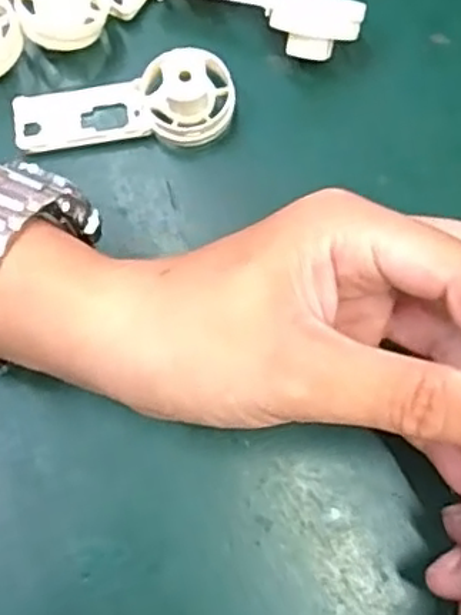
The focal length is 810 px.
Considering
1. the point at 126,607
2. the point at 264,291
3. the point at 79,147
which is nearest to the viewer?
the point at 264,291

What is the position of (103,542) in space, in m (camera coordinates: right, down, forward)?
(-0.047, 0.087, 0.306)

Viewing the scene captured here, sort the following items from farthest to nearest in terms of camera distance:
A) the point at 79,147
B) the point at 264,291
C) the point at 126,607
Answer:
the point at 79,147
the point at 126,607
the point at 264,291

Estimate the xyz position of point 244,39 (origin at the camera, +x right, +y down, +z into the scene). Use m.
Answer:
(0.006, -0.121, 0.356)

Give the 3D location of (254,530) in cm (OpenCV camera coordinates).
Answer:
(0.9, 8.2, 30.7)

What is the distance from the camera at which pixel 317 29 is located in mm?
329

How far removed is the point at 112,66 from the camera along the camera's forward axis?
14.09 inches

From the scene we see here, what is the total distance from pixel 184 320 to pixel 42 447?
0.358ft

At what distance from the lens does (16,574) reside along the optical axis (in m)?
0.302

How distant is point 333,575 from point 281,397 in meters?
0.106

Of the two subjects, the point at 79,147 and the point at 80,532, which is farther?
the point at 79,147

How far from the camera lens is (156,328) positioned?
241 millimetres

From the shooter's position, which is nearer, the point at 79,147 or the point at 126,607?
the point at 126,607

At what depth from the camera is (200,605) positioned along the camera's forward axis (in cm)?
30.0

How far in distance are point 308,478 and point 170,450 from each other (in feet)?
0.176

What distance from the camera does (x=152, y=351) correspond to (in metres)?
0.241

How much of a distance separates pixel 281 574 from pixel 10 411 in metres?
0.119

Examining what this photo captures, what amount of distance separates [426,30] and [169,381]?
0.701 ft

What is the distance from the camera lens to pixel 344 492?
31.2 centimetres

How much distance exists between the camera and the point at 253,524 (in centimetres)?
30.8

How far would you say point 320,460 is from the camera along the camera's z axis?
315 mm

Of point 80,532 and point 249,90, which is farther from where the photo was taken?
point 249,90

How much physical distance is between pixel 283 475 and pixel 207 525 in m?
0.034
